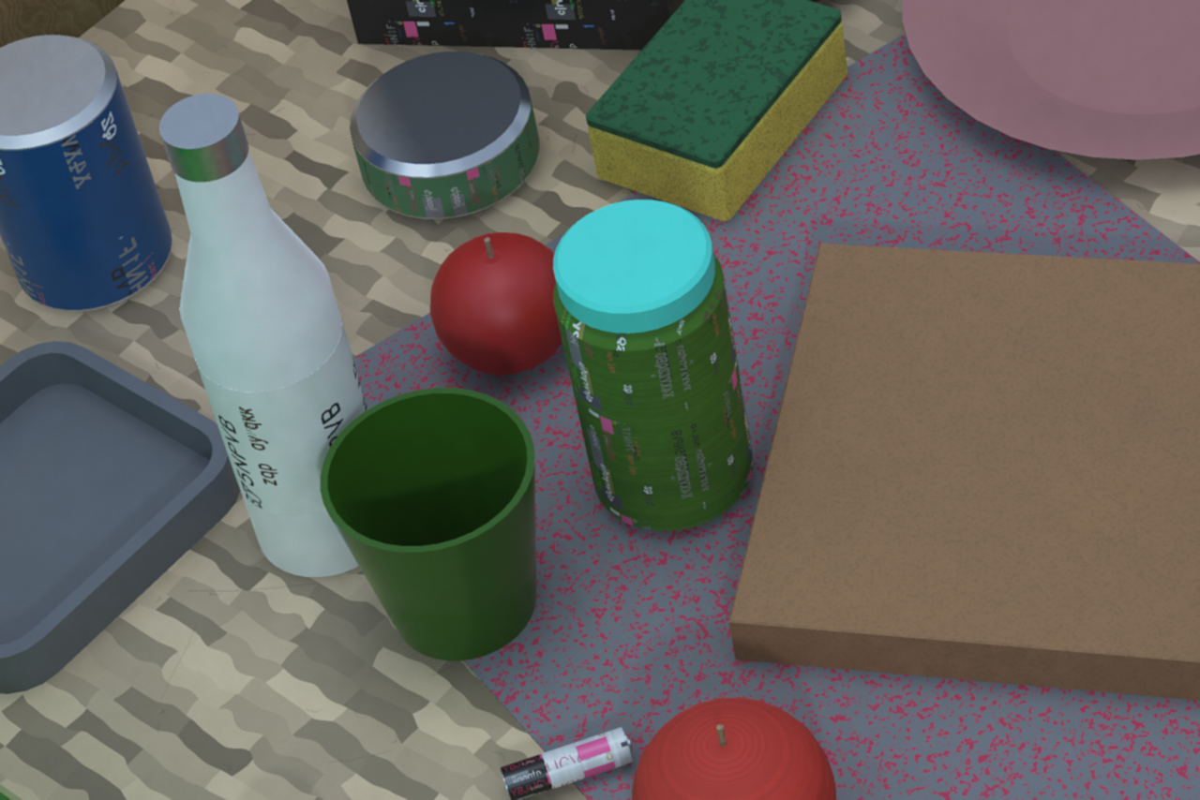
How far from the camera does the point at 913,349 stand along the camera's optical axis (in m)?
1.306

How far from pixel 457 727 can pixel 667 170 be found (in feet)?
0.980

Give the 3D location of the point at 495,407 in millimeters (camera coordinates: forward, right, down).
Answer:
(1238, -41, 3)

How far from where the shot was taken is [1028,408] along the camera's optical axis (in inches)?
50.21

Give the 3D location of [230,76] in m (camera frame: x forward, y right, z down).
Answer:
(1.531, -0.181, -0.159)

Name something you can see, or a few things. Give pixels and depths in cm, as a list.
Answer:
- bottle [262, 337]: 120.0 cm
- jar [652, 364]: 121.2 cm

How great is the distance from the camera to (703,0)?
145.6 cm

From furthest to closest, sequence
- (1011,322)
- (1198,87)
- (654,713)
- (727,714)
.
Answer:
(1198,87) > (1011,322) > (654,713) > (727,714)

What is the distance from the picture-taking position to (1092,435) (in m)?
1.261

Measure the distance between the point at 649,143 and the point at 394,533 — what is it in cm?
23.5

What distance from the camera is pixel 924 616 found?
1211mm

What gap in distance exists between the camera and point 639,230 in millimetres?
1221

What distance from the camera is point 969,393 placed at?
1.285m

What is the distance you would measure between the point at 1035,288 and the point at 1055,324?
0.076ft

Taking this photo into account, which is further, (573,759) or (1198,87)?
(1198,87)

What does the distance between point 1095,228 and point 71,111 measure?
0.451 m

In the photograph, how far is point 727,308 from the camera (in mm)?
1233

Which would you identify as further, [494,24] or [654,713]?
[494,24]
